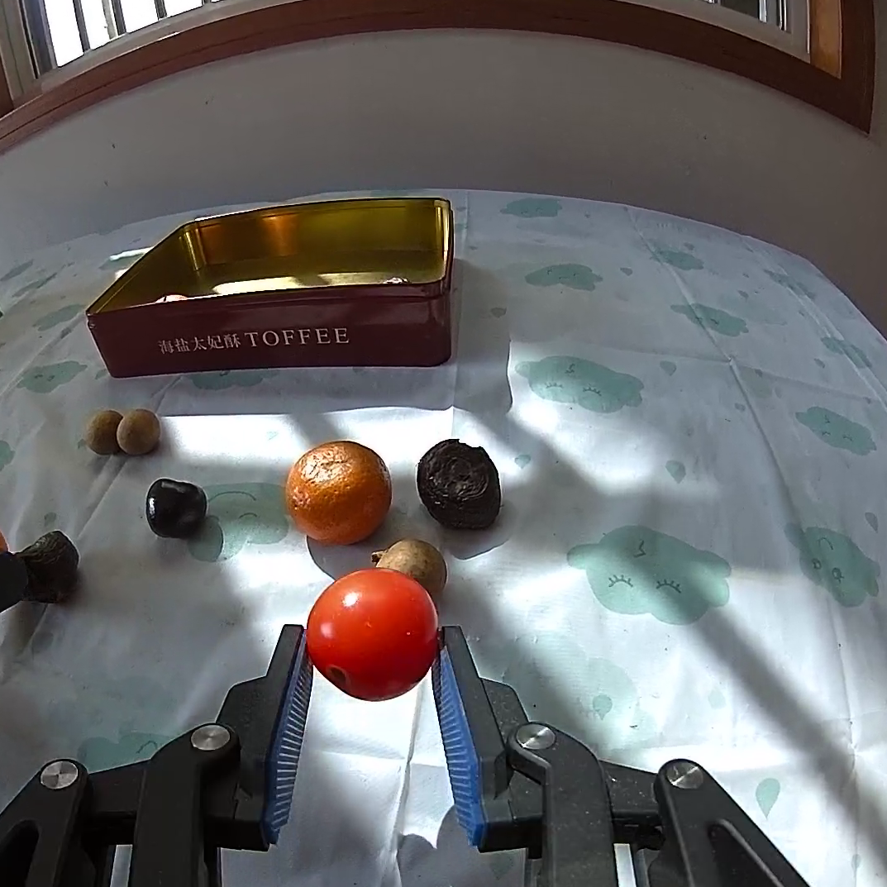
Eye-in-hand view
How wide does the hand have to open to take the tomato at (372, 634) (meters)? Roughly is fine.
Around 0.03 m across.
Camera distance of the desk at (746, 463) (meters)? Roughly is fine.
The desk at (746, 463) sits about 0.21 m away.
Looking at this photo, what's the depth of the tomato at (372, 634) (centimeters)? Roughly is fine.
Close to 11 cm.
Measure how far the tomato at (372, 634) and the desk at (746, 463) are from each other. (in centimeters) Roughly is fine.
My estimate is 22 cm.
